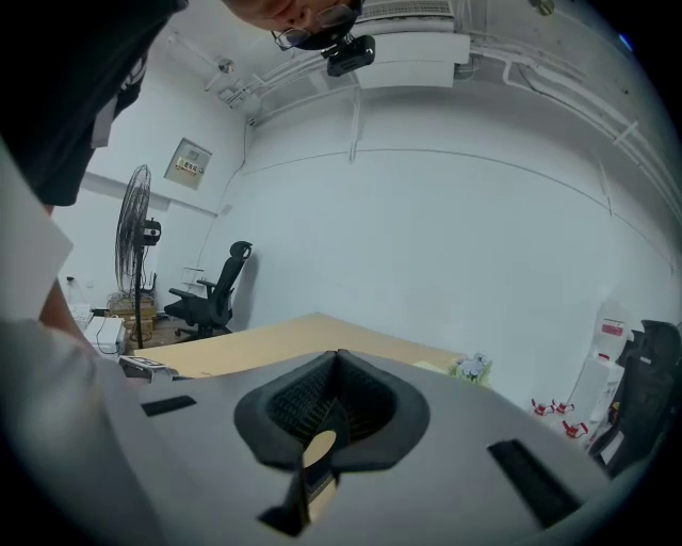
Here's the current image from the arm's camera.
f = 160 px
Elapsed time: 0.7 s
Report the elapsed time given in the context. The elapsed time is 0.7 s.
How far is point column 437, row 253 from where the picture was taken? approx. 87.7 cm
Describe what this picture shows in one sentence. A fisheye view from a gripper shows its black jaws over a grey surface in a white-walled room, with a person wearing glasses leaning in at the top, a tall fan and black office chairs.
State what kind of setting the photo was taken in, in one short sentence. It is an indoor workspace with white walls and exposed pipes near the ceiling.
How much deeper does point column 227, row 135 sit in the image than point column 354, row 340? approx. 78.3 cm
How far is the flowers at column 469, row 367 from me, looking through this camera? approx. 31.6 cm
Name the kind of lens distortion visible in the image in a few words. Strong fisheye distortion with dark corners.
